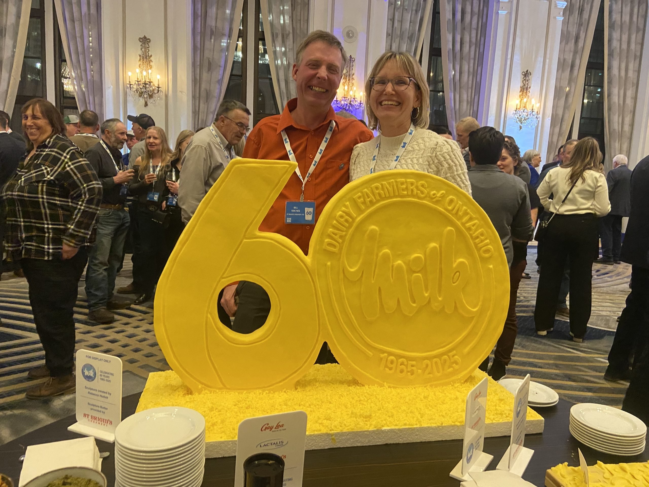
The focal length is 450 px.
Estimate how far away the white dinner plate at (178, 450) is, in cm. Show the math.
Endpoints: (114, 448), (205, 448)
Real span: about 17.9 cm
Apparent span = 205 - 114 = 91 px
Depth = focal length * real span / apparent span = 450 * 17.9 / 91 = 88.5 cm
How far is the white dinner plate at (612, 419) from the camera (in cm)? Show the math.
Endpoints: (570, 412), (645, 427)
Real span: about 21.8 cm
Apparent span = sqrt((645 - 570)^2 + (427 - 412)^2) = 76 px
Depth = focal length * real span / apparent span = 450 * 21.8 / 76 = 129.1 cm
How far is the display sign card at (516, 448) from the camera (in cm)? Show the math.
Endpoints: (530, 375), (505, 471)
Real span: about 24.7 cm
Apparent span = sqrt((530 - 505)^2 + (471 - 375)^2) = 99 px
Depth = focal length * real span / apparent span = 450 * 24.7 / 99 = 112.3 cm
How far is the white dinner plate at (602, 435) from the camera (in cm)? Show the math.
Endpoints: (569, 427), (645, 437)
Real span: about 20.5 cm
Apparent span = sqrt((645 - 569)^2 + (437 - 427)^2) = 77 px
Depth = focal length * real span / apparent span = 450 * 20.5 / 77 = 119.8 cm
